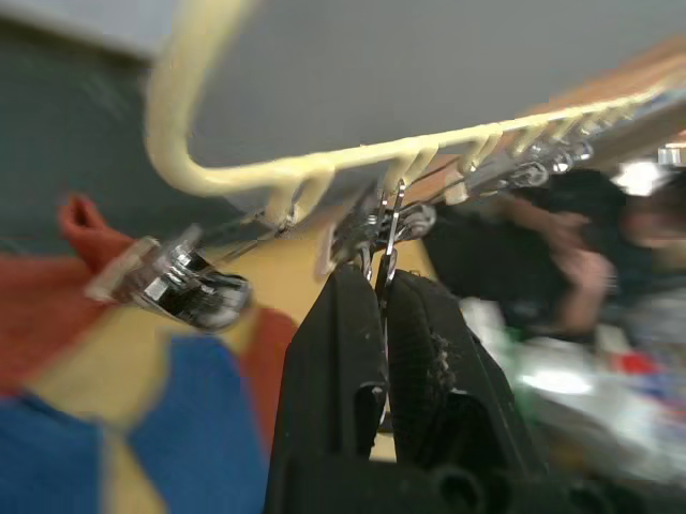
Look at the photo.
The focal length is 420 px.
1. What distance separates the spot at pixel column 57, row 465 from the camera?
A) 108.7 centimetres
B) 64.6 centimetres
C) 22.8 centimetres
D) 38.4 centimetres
C)
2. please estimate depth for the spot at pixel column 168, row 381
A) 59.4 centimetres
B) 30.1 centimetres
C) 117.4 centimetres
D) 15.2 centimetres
B)
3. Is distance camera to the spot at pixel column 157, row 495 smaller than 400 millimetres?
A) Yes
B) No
A)
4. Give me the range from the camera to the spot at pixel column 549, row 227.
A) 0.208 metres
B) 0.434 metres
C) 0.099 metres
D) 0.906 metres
D)
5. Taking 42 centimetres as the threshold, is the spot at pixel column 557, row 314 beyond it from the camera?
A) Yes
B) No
A)
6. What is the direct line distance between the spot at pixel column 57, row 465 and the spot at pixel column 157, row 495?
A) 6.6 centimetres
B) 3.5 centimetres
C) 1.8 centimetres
A)
